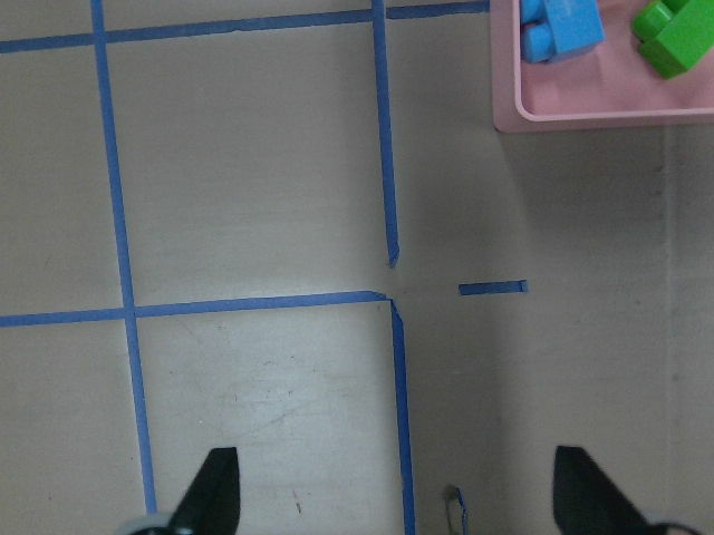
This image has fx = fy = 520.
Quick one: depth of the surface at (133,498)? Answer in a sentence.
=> The depth is 19.0 inches.
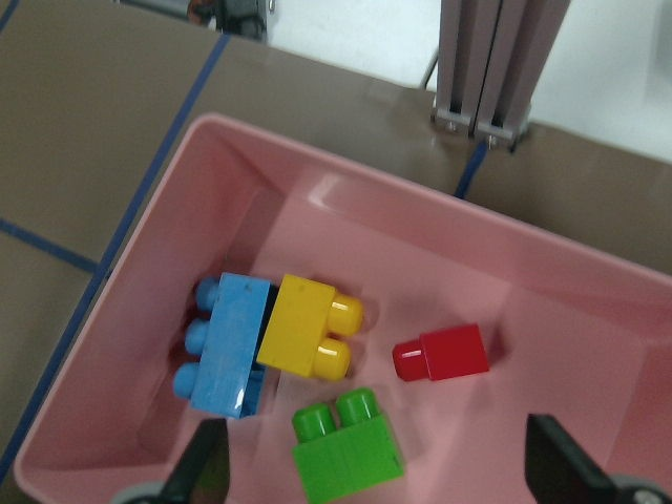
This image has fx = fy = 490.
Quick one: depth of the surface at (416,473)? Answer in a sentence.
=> The depth is 13.5 inches.
